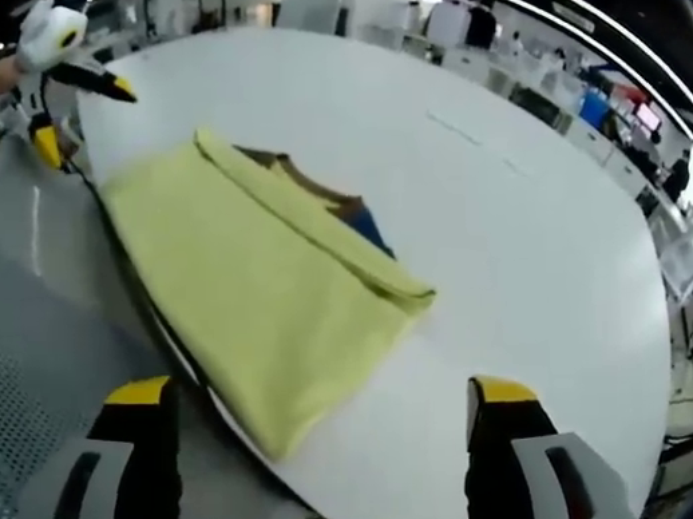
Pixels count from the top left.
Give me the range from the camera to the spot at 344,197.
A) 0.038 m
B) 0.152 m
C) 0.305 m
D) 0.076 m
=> C)
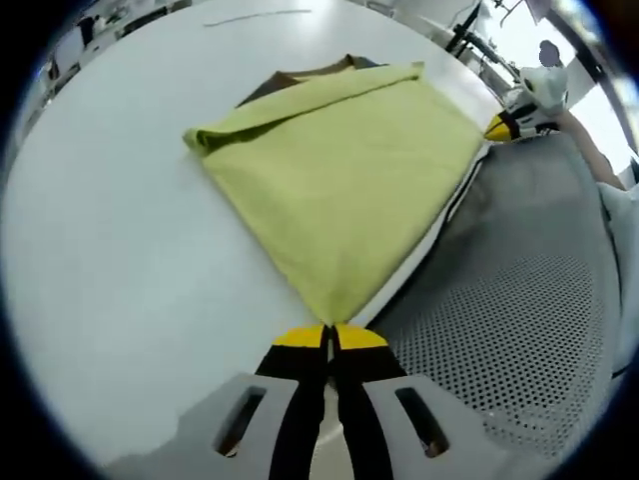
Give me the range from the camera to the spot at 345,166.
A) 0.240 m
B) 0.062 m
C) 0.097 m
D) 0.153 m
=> D)
